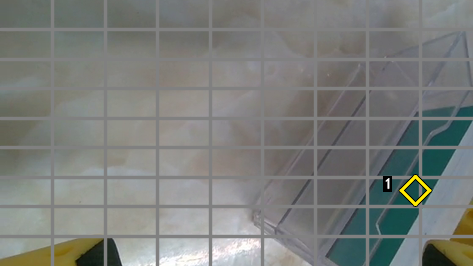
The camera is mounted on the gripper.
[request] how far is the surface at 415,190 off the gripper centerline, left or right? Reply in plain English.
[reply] With respect to the gripper tips, the lateral displacement of the surface at 415,190 is 2.4 inches right.
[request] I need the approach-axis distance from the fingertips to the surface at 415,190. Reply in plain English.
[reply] The approach-axis offset between the TCP and the surface at 415,190 is 1.7 inches.
